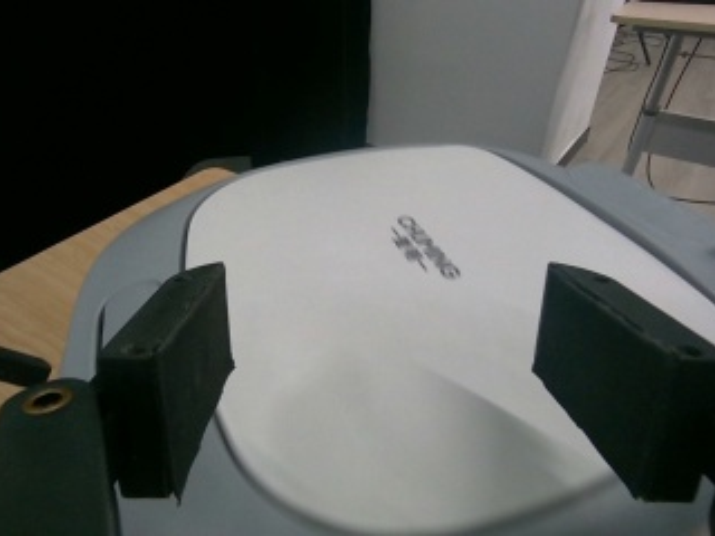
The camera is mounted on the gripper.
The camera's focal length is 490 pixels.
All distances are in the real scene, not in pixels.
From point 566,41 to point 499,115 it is 12.3 in.
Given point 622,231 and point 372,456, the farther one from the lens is point 622,231.
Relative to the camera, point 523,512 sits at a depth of 3.9 in.
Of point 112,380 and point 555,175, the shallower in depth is point 112,380.
